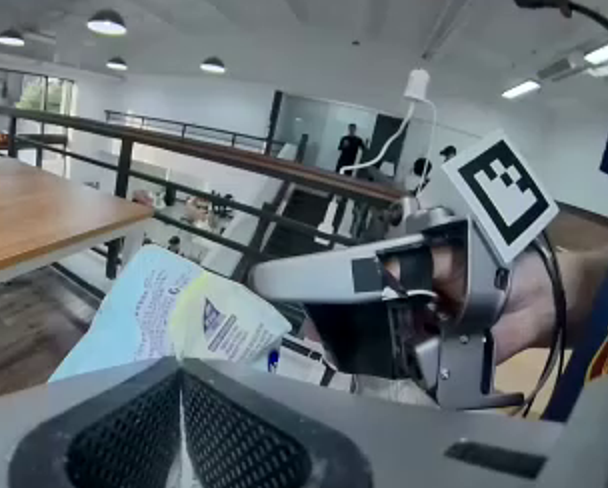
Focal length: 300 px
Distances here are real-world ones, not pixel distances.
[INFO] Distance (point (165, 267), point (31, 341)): 1489 mm
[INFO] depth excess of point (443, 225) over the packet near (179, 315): 67 mm
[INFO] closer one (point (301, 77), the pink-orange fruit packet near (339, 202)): not visible
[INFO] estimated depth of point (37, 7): 3111 mm
